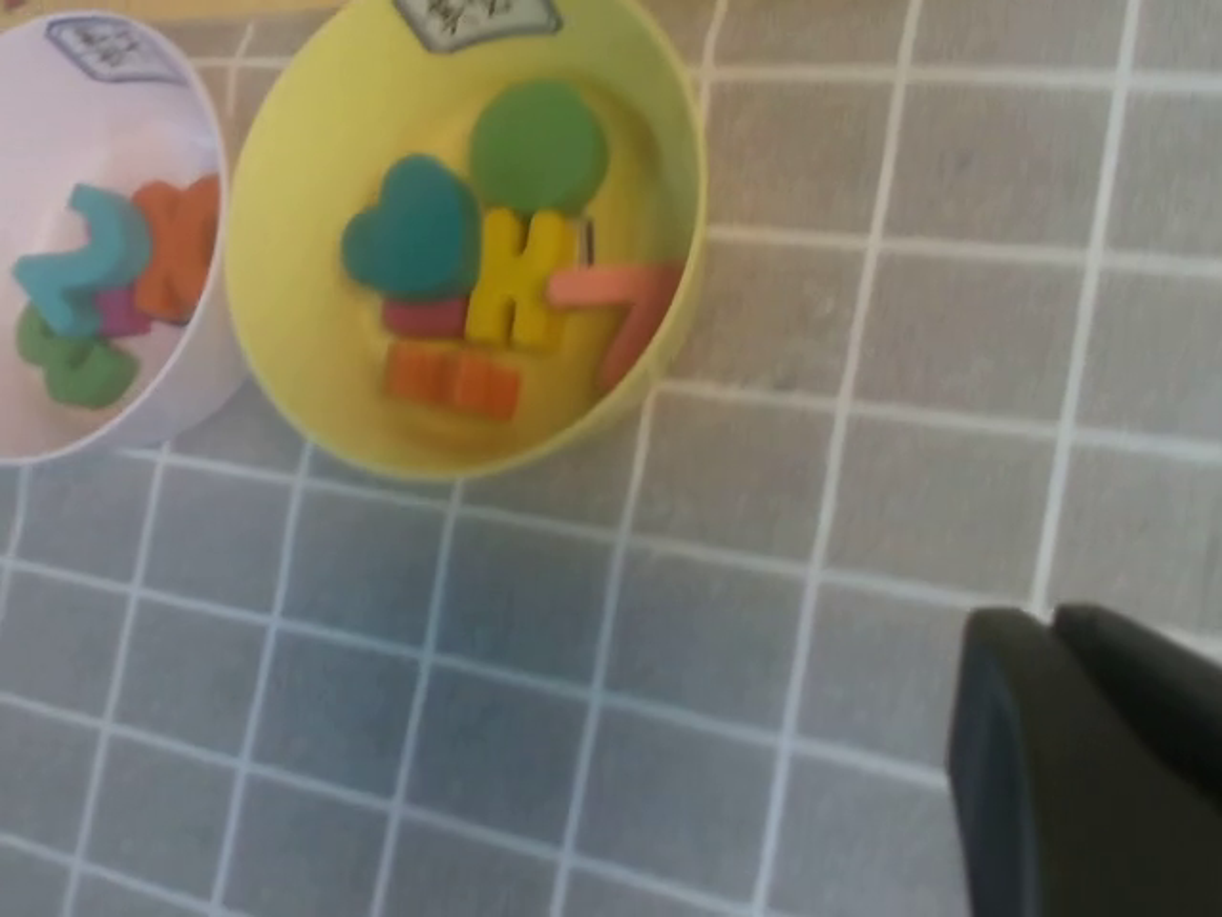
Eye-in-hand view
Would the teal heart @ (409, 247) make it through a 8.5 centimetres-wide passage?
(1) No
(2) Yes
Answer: 2
